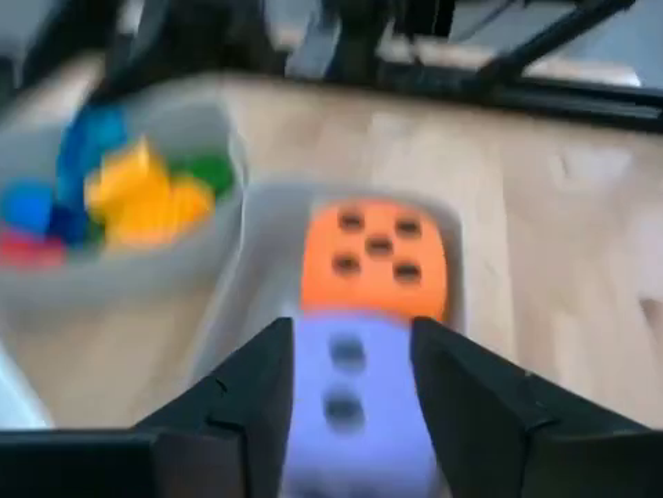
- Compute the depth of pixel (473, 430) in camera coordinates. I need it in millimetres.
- It's 75 mm away.
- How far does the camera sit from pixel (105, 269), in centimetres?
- About 28.2 cm.
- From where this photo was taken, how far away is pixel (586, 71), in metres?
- Estimated at 0.594 m.
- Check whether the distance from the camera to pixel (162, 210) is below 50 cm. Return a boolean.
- true
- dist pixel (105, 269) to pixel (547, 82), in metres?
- roughly 0.526 m
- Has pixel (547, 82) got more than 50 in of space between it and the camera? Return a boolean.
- false
